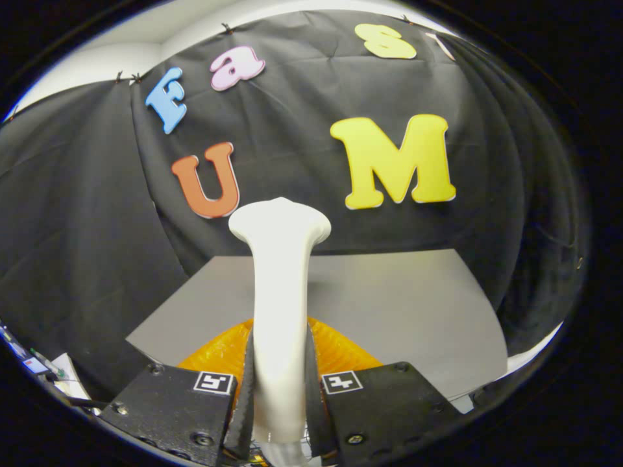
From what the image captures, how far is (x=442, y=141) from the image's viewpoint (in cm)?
51.0

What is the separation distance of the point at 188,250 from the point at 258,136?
1.892 feet

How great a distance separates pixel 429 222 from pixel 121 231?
110.3cm

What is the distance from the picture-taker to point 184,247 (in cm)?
74.5

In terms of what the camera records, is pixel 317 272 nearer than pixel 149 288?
Yes

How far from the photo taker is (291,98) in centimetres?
48.9

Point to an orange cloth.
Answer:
(342,350)

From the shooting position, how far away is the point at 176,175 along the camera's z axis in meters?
0.628

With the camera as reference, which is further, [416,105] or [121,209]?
[121,209]

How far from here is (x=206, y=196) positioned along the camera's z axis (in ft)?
2.163

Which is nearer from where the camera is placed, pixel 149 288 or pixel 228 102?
pixel 228 102

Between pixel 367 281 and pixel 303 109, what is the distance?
0.541 metres

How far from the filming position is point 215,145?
1.887 ft

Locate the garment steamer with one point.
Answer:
(279, 285)

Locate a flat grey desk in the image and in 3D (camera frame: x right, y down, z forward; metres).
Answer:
[415,305], at (0.145, 0.110, 0.245)

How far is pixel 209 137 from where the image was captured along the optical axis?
22.15 inches

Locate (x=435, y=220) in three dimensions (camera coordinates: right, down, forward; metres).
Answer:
(0.435, -0.052, 0.636)

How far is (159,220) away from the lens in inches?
27.46

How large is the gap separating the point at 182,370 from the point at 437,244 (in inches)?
31.83

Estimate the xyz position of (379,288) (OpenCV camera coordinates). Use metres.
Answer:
(0.103, 0.093, 0.292)
